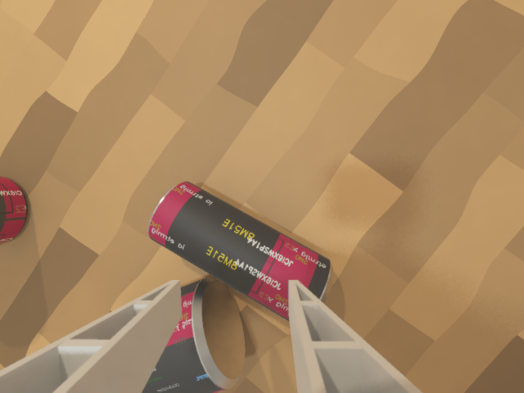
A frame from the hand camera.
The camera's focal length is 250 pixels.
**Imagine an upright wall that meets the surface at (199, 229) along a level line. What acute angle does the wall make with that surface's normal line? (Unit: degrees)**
about 13 degrees

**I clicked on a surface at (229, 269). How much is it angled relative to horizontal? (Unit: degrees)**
about 18 degrees

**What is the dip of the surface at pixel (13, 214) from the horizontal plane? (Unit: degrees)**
about 90 degrees

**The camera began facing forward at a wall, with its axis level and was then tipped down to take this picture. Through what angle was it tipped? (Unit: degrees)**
about 82 degrees

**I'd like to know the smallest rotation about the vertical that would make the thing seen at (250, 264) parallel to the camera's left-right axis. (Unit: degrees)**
about 28 degrees

